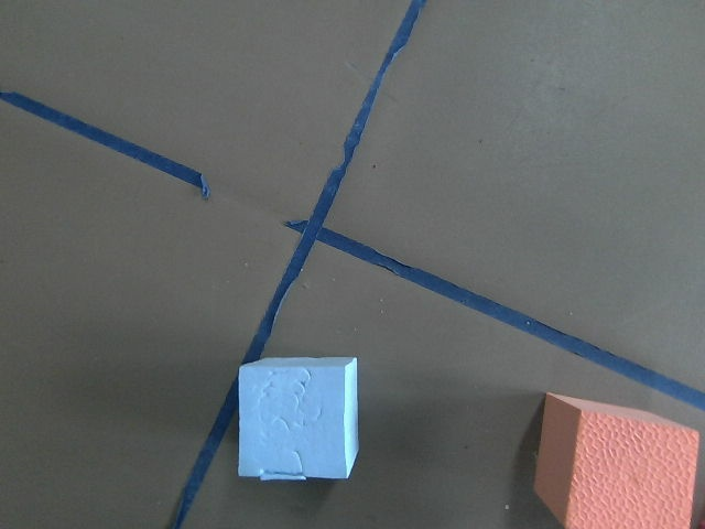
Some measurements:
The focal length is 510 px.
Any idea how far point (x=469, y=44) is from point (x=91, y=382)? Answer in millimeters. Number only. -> 365
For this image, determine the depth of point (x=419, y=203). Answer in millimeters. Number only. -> 356
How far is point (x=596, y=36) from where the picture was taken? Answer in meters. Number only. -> 0.354
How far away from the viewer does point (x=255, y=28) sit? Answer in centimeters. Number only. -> 38.2
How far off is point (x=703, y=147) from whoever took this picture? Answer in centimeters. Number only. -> 34.0
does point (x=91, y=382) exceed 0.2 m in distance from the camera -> yep
